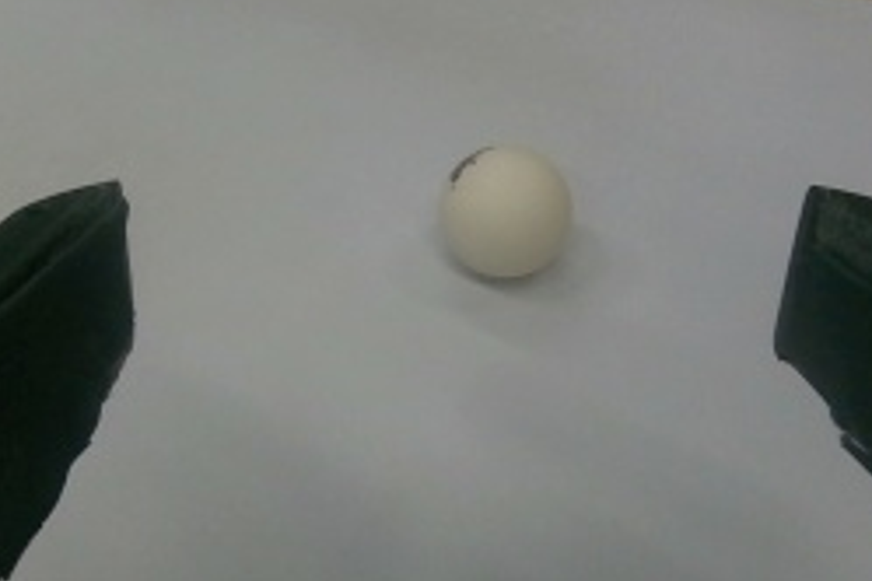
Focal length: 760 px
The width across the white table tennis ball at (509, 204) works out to 3.7 centimetres.
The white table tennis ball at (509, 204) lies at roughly 21.8 centimetres from the camera.
